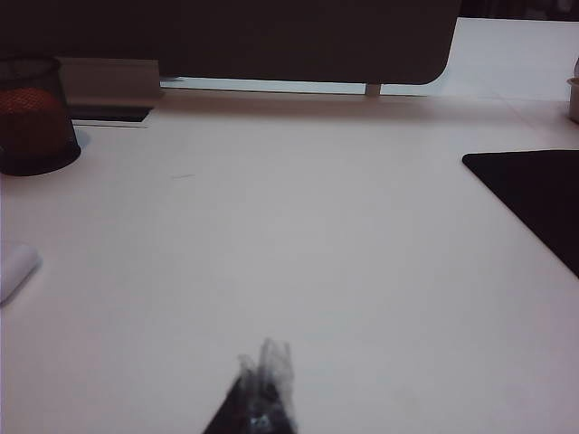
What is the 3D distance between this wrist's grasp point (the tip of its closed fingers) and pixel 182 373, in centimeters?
16.5

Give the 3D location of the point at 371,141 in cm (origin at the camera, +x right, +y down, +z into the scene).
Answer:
(9.6, -9.3, 51.5)

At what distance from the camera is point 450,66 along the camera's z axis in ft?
2.649

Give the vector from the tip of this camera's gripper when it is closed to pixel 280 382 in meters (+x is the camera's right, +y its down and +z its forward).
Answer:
(0.001, 0.059, 0.142)

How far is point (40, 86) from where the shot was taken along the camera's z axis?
15.68 inches

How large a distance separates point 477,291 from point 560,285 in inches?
2.60

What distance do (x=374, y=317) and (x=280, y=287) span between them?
7.0cm

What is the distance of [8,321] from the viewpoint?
0.885 feet

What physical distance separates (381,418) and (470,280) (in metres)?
0.138

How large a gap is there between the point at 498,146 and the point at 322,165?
0.229 metres

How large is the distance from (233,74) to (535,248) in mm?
478

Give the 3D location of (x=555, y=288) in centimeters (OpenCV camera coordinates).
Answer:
(19.3, 5.4, 30.6)

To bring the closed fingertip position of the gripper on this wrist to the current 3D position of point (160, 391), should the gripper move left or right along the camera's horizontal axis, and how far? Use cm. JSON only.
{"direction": "left", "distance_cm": 6.6}

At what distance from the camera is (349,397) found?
23.1 cm

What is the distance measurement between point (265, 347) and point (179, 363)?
0.052m

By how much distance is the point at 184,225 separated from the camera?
0.360 meters

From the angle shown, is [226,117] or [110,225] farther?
[226,117]

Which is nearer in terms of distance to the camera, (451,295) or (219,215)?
(451,295)

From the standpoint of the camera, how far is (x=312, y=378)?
0.241m

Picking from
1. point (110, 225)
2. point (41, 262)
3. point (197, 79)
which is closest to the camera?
point (41, 262)

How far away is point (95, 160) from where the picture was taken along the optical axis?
45.6cm

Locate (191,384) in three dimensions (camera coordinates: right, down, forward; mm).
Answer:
(-59, 96, 236)

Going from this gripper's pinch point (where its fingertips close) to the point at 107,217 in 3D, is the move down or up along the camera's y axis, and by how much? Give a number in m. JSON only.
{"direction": "up", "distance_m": 0.036}

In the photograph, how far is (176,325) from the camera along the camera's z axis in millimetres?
270

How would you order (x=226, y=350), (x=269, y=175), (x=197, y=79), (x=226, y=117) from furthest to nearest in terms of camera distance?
1. (x=197, y=79)
2. (x=226, y=117)
3. (x=269, y=175)
4. (x=226, y=350)

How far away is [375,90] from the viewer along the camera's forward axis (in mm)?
654

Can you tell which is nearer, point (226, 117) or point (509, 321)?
point (509, 321)
